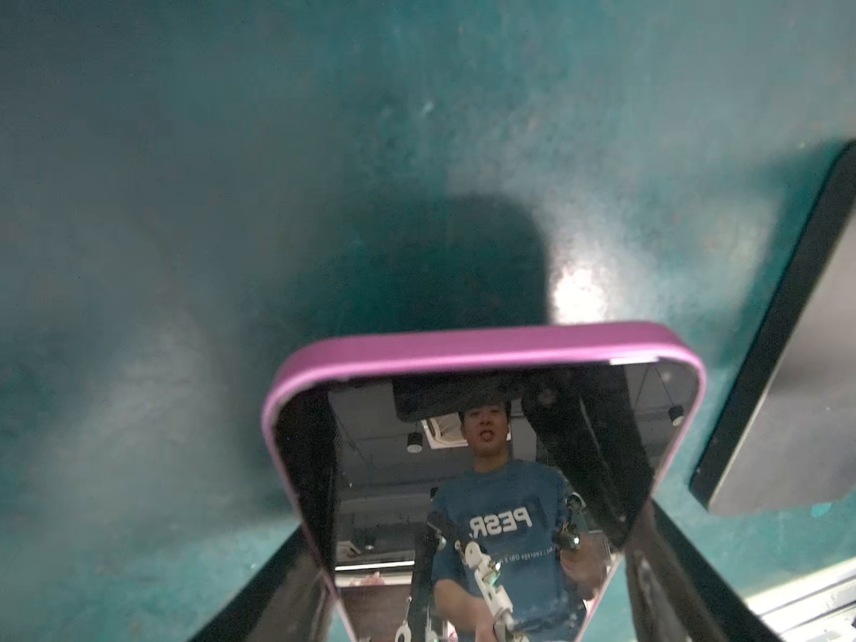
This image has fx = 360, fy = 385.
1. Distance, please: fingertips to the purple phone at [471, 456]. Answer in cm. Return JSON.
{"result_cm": 3.7}
